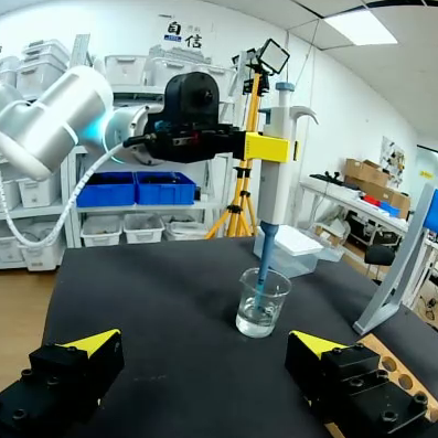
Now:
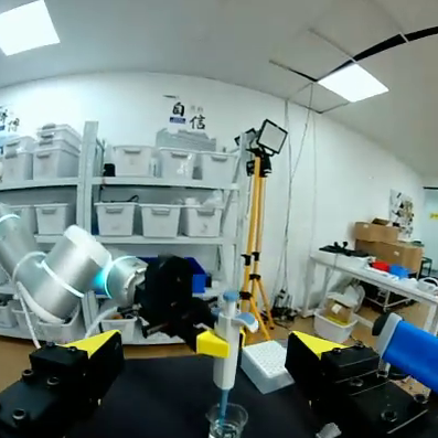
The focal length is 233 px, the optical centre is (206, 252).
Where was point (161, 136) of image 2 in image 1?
[155, 52]
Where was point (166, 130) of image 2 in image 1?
[159, 47]
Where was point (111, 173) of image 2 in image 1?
hidden
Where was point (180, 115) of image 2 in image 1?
[175, 33]
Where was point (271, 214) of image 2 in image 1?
hidden
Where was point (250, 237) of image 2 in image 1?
hidden
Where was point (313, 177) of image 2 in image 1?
[308, 107]
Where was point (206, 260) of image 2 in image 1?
[194, 176]
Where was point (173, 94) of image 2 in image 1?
[169, 14]
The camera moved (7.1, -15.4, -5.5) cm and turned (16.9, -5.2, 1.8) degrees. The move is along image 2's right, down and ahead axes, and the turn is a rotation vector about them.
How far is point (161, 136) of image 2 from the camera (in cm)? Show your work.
Match in image 1: (155, 52)
Lens distortion: too large to triangulate
Depth by eye ≈ 200.5 cm
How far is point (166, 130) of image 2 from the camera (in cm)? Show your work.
Match in image 1: (159, 47)
Lens distortion: too large to triangulate
Depth by eye ≈ 200.8 cm
